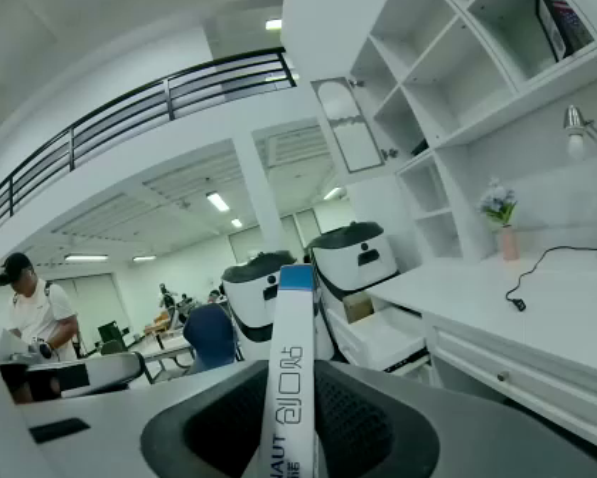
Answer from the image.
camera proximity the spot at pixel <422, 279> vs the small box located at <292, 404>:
small box located at <292, 404>
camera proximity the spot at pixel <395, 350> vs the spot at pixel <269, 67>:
spot at pixel <395, 350>
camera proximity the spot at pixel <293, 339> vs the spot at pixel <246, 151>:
spot at pixel <293, 339>
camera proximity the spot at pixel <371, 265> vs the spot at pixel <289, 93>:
spot at pixel <371, 265>
